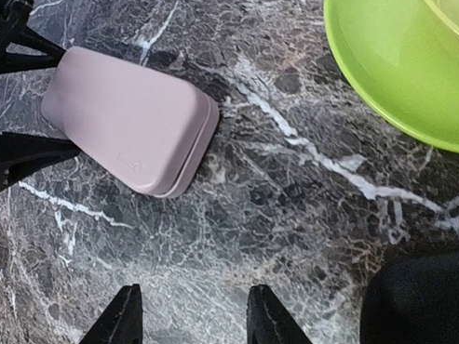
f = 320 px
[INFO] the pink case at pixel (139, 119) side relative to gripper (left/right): left
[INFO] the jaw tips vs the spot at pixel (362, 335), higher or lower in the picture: higher
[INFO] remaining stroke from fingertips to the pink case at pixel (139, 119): 0.112 m
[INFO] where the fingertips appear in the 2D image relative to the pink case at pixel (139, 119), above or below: below
